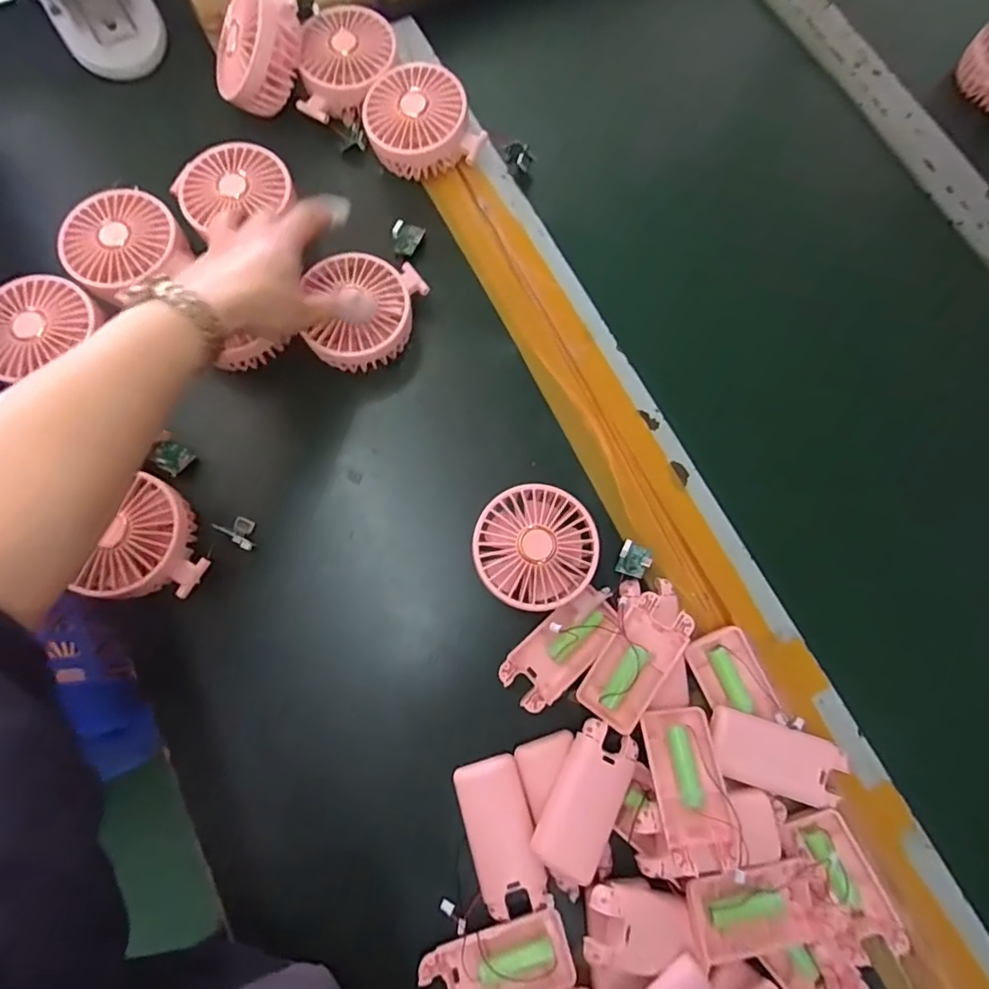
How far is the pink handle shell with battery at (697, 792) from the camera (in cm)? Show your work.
Edge pixels: (675, 708), (710, 874)
True size: about 11.4 cm
Apparent size = sqrt((710 - 675)^2 + (874 - 708)^2) = 170 px
Focal length: about 550 px
Distance from the camera = focal length * true size / apparent size = 550 * 11.4 / 170 = 36.9 cm
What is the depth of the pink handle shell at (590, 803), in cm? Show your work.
Edge pixels: (627, 737), (562, 887)
True size: about 11.0 cm
Apparent size = sqrt((627 - 562)^2 + (887 - 737)^2) = 163 px
Distance from the camera = focal length * true size / apparent size = 550 * 11.0 / 163 = 37.1 cm
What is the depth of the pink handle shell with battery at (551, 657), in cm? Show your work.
Edge pixels: (508, 686), (606, 588)
True size: about 10.2 cm
Apparent size = sqrt((606 - 508)^2 + (686 - 588)^2) = 139 px
Distance from the camera = focal length * true size / apparent size = 550 * 10.2 / 139 = 40.4 cm
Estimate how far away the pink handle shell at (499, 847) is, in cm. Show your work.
Edge pixels: (493, 756), (535, 910)
True size: about 10.8 cm
Apparent size = sqrt((535 - 493)^2 + (910 - 756)^2) = 160 px
Distance from the camera = focal length * true size / apparent size = 550 * 10.8 / 160 = 37.1 cm
